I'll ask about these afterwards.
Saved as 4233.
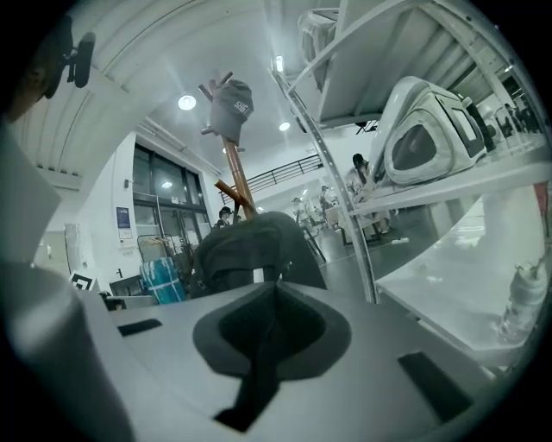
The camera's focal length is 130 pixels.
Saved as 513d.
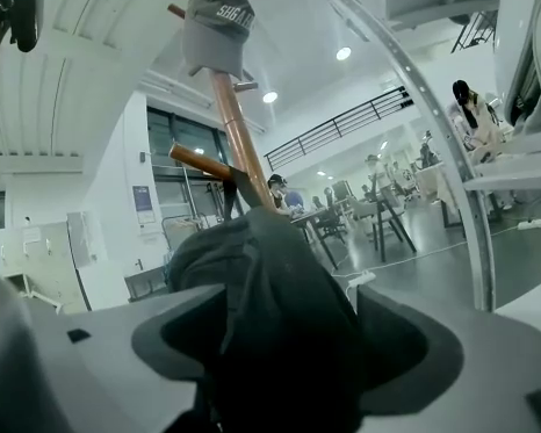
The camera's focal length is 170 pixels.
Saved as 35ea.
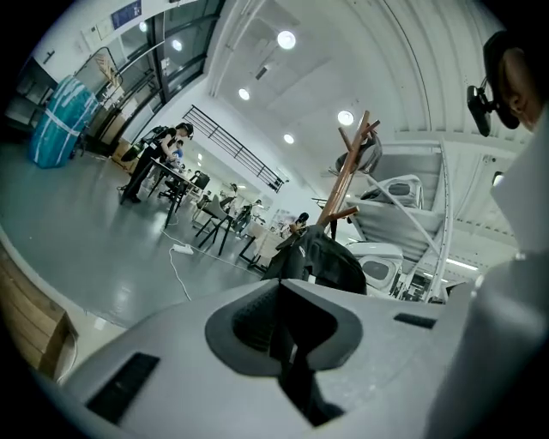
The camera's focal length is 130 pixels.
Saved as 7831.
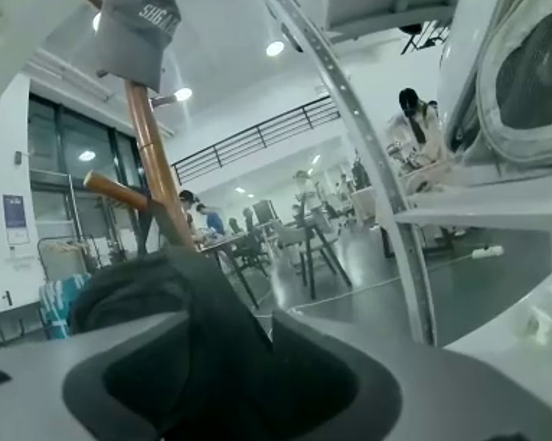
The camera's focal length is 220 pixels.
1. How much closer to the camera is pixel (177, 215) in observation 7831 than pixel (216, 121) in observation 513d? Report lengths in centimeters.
450.3
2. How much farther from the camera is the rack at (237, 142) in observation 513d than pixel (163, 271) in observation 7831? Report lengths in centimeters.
3.7
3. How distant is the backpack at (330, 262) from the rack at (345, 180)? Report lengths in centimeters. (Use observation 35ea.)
25.8
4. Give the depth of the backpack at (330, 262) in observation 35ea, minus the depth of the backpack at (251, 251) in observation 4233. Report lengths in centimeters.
4.1
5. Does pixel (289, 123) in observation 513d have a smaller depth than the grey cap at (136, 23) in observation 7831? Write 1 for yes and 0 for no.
0
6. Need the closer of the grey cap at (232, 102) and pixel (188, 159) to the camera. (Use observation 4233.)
grey cap at (232, 102)
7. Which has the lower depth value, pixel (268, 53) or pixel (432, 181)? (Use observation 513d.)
pixel (432, 181)
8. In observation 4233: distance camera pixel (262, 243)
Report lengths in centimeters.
23.8
